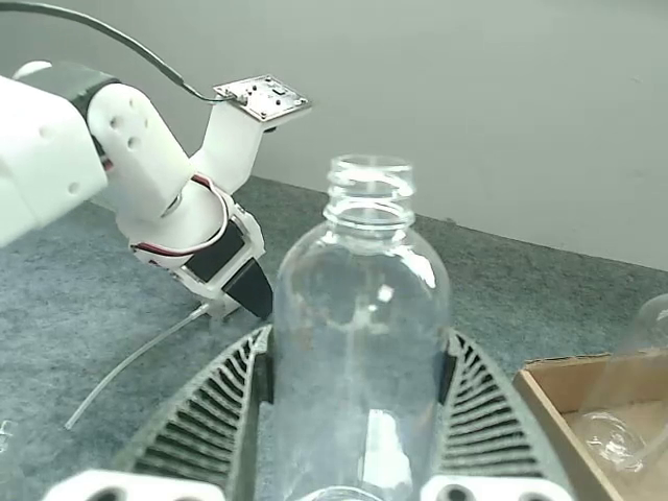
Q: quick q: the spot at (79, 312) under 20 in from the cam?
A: yes
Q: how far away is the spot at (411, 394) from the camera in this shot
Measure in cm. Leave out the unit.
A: 13
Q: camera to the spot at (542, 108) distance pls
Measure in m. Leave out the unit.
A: 0.39
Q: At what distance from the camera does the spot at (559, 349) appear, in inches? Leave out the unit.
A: 13
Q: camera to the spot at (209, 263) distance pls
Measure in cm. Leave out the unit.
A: 25
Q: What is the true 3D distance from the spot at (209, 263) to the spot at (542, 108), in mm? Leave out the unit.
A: 298
